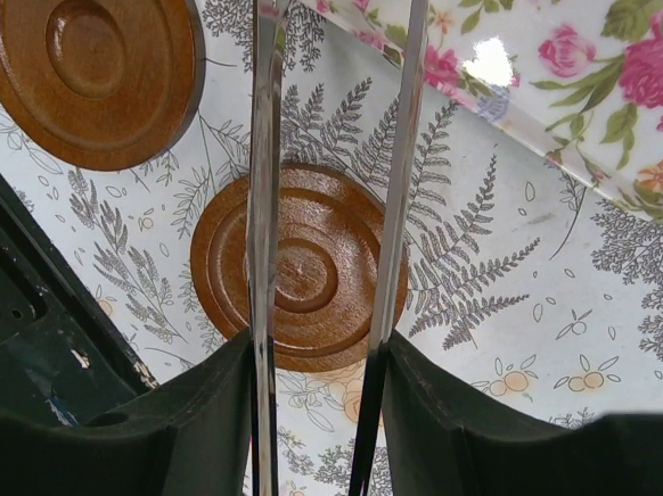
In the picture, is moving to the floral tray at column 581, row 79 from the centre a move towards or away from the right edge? towards
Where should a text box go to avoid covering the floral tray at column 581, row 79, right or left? left
